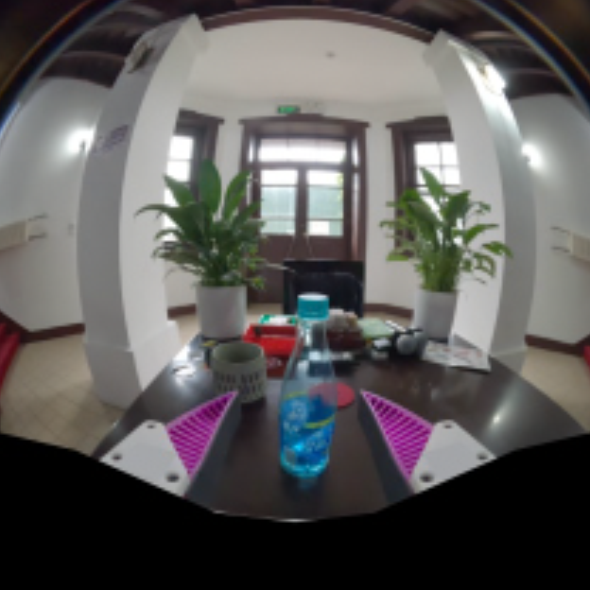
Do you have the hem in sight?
No
Point to a dark table.
262,469
Any dark worktop in view?
Yes
I'm trying to figure out how much farther back the spot at 367,251 is than the spot at 103,293. Any idea?
247.0 centimetres
Find a mug. Give the pixel, then the depth in centimetres.
239,367, 39.0 centimetres
